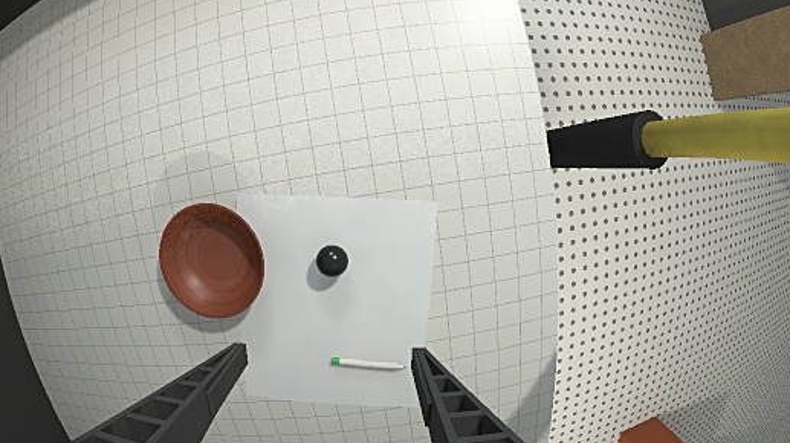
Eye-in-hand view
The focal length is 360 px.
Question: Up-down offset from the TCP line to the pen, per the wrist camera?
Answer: down: 6.7 inches

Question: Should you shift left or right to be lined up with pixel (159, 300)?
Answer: left

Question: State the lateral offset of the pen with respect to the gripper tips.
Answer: right: 0.7 inches

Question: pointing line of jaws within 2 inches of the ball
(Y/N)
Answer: Y

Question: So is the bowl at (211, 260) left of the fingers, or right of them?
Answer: left

